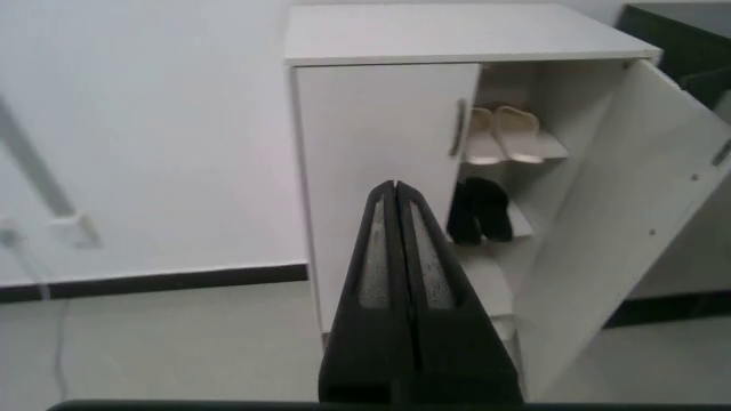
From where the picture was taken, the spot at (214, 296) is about 103.2 centimeters away.
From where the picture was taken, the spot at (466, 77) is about 47.4 centimeters away.
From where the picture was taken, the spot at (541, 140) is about 69.9 centimeters away.
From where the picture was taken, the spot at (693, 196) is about 46.1 centimeters away.
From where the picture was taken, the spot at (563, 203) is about 69.3 centimeters away.
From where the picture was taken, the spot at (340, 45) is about 45.6 centimeters away.
